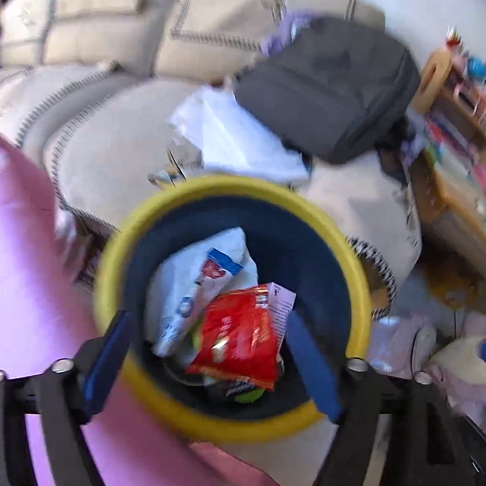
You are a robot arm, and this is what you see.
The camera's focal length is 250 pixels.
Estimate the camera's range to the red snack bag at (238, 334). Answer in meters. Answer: 0.214 meters, roughly.
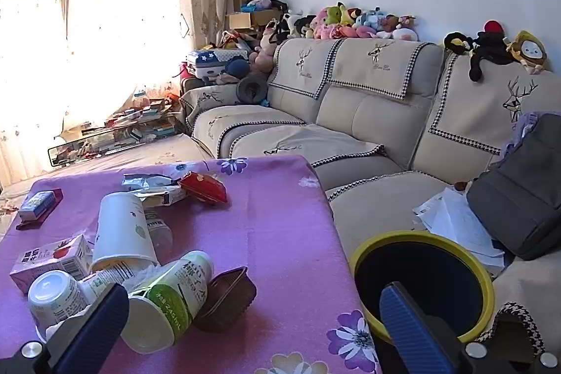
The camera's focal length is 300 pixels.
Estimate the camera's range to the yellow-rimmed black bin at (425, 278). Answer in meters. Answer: 0.466 meters, roughly.
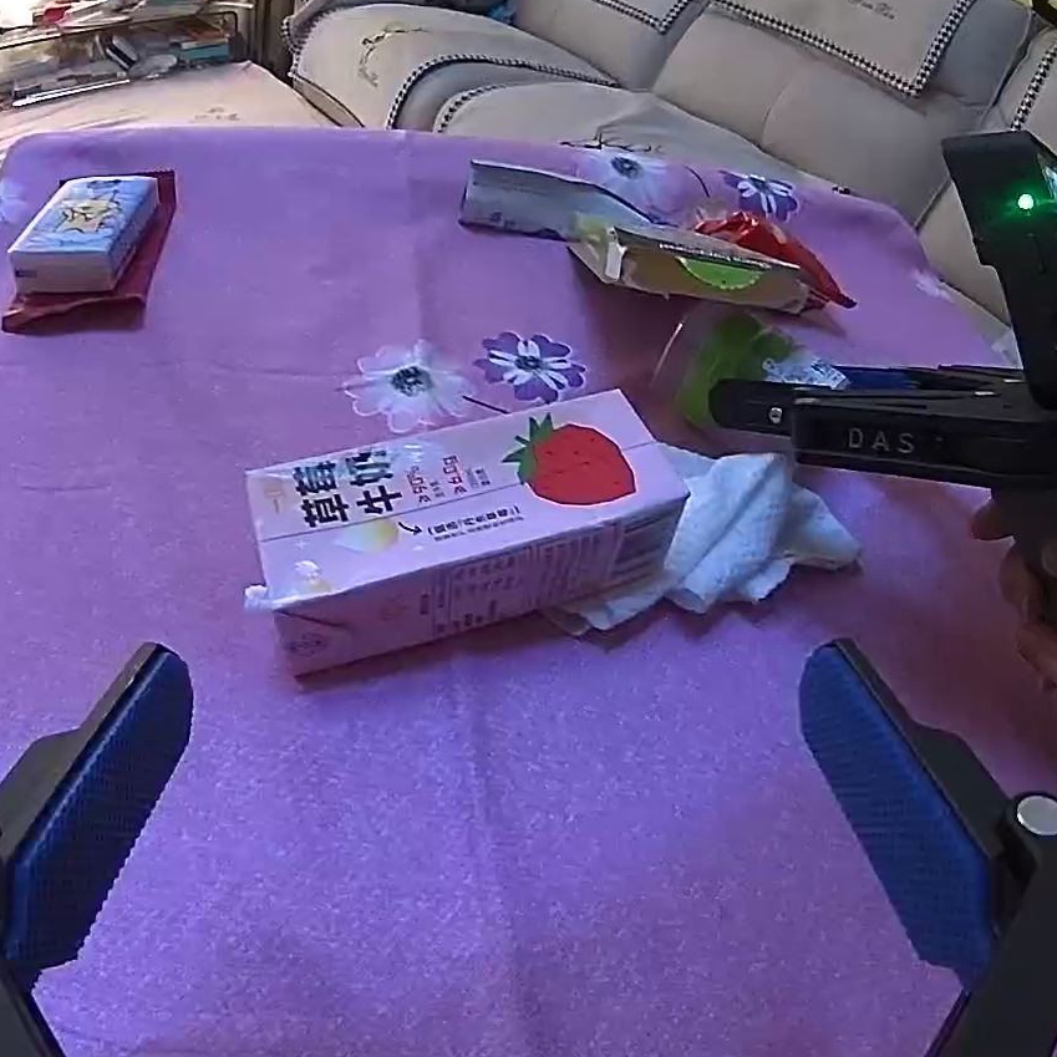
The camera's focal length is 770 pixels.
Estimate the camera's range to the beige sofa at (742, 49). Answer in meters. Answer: 1.445 meters, roughly.
